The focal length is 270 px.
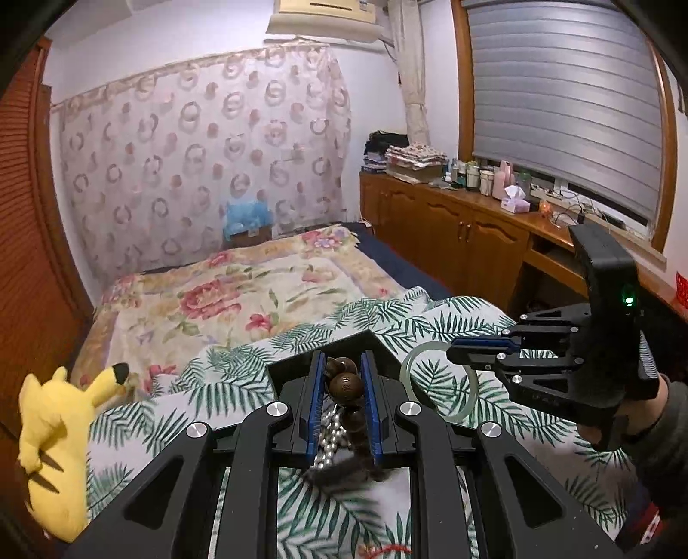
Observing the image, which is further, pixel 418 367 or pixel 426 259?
pixel 426 259

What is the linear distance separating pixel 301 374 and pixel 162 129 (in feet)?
6.379

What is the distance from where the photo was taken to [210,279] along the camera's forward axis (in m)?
1.082

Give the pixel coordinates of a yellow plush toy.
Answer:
(56,430)

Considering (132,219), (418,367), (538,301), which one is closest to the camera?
(418,367)

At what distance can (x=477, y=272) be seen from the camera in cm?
134.8

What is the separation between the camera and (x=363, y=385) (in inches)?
4.19

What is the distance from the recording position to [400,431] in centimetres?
7.2

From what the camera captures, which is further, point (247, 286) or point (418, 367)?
point (247, 286)

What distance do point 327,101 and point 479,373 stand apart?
2.098 meters

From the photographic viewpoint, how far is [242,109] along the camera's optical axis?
1445 millimetres

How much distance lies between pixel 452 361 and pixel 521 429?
16.1 cm

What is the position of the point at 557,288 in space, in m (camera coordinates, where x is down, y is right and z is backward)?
(-0.027, 1.247, -1.178)

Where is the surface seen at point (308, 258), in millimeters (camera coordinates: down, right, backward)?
(-163, -165, -1231)

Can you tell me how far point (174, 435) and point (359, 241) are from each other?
1.246m

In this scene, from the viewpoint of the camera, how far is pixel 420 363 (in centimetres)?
33.0

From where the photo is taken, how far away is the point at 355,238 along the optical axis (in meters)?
1.385

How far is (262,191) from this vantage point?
183.5 centimetres
